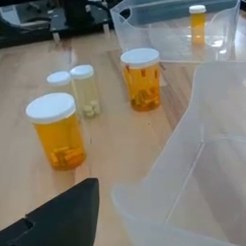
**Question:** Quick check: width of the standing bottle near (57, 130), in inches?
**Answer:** 1.5 inches

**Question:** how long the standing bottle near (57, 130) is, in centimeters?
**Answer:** 7.5 centimeters

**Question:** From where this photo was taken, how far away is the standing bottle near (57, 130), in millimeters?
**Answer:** 280 millimeters

